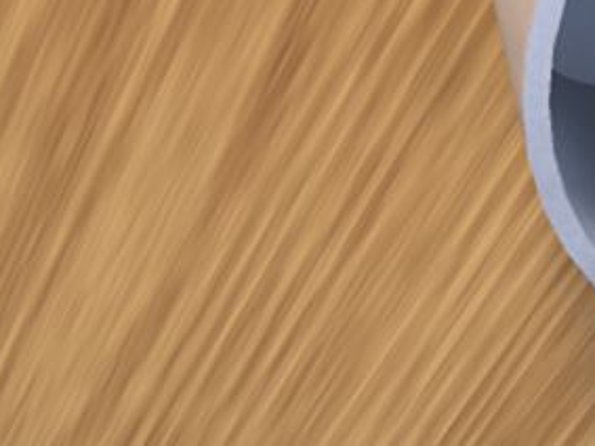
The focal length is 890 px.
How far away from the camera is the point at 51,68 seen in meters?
0.20

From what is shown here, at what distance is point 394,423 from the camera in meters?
0.23

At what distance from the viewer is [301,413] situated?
22.9cm

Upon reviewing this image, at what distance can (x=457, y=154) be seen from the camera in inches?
7.92

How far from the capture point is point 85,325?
221mm

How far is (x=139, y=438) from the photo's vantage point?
0.23 meters

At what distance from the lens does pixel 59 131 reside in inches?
7.99
